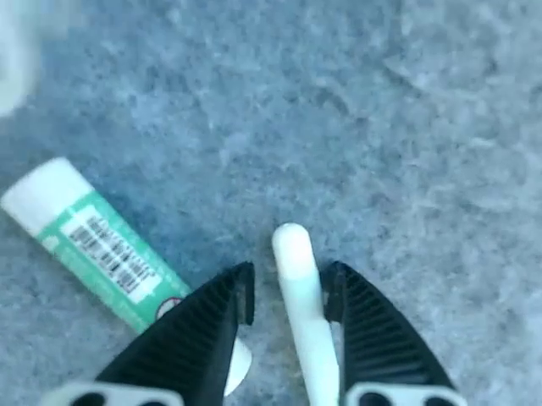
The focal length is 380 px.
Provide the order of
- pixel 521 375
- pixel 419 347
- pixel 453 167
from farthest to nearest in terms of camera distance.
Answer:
1. pixel 521 375
2. pixel 453 167
3. pixel 419 347

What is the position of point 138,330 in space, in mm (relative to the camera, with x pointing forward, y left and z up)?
(109, 40, -36)

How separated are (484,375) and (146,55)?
0.490 feet

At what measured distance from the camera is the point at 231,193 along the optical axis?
0.373 ft

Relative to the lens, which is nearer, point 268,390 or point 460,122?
point 460,122

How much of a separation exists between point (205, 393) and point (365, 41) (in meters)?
0.094

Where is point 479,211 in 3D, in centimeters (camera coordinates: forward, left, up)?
(11.5, -6.0, -0.2)

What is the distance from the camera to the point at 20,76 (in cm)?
10.4

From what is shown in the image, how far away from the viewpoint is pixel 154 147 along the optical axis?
11.0cm

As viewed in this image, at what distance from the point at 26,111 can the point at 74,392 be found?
3.08 inches

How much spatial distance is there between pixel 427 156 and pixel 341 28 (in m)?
0.043

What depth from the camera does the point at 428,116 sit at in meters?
0.107

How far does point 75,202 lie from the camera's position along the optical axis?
98 mm

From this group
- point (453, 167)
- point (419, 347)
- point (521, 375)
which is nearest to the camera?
point (419, 347)

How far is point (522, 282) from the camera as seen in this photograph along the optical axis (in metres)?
0.122

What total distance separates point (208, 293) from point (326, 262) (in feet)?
0.124

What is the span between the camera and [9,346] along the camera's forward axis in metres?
0.130

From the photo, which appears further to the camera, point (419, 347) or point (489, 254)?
point (489, 254)

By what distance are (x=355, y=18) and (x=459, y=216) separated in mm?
65

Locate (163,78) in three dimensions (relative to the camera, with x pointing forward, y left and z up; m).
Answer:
(0.104, 0.032, 0.034)

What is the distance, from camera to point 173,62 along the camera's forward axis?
10.3cm

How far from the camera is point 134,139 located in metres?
0.109
